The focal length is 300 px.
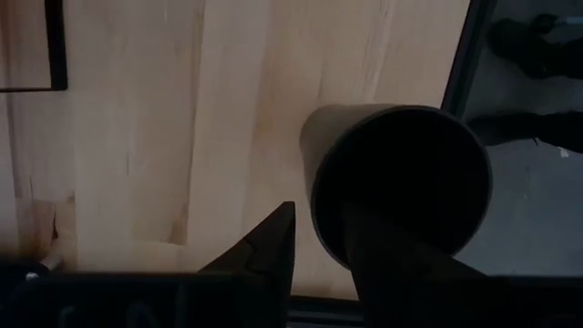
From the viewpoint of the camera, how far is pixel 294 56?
0.765 feet

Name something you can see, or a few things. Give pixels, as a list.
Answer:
- black cup [400, 186]

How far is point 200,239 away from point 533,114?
4.274 ft

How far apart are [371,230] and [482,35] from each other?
24.6 centimetres

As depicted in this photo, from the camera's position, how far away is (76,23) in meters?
0.210

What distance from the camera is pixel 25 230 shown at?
0.244m

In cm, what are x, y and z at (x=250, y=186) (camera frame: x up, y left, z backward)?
(-1.7, 3.8, -25.7)

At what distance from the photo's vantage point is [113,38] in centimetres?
21.5

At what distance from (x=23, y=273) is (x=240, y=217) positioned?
17.5 cm

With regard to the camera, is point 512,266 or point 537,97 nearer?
point 537,97

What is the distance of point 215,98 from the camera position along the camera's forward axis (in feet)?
0.770

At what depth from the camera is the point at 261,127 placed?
0.803 ft

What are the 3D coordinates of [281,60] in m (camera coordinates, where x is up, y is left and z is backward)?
(0.084, 0.010, -0.233)

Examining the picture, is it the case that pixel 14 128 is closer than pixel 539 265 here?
Yes

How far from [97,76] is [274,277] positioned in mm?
232

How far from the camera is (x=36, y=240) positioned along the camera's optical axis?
247 mm

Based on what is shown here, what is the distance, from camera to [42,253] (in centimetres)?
25.0

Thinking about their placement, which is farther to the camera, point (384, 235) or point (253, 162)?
point (253, 162)
